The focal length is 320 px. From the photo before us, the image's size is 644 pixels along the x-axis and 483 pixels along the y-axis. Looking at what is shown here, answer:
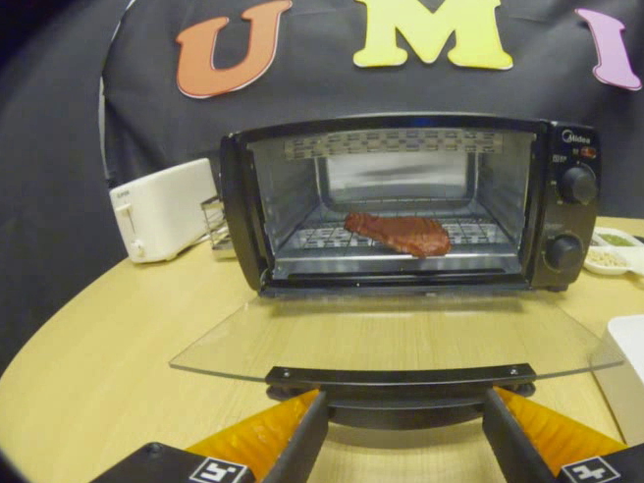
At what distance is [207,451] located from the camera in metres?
0.081

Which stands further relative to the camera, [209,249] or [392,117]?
[209,249]

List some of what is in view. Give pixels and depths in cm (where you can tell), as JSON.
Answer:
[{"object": "black toaster oven", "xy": [408, 202], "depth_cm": 47.0}, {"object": "round wooden table", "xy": [94, 365]}, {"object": "white toaster", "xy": [162, 207], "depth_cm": 49.7}]

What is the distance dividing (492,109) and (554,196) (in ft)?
1.542

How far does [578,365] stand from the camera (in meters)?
0.160

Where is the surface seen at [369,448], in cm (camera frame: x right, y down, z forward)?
(1.9, 13.9, 14.7)

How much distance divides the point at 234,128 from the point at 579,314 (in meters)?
0.771

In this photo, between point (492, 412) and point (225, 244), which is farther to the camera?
point (225, 244)

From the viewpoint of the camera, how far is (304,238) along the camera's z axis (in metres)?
0.376

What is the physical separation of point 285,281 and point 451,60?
63.0 centimetres

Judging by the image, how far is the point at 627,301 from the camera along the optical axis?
21.1 cm

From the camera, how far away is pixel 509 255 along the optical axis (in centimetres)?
26.7

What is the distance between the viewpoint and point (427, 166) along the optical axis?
0.453 m

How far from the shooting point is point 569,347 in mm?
183

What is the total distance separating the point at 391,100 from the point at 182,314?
0.596 meters

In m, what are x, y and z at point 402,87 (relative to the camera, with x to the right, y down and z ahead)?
(0.147, -0.386, 0.592)

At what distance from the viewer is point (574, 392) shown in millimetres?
141

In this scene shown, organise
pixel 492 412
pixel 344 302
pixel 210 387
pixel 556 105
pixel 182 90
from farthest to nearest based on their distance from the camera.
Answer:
pixel 182 90 → pixel 556 105 → pixel 344 302 → pixel 210 387 → pixel 492 412
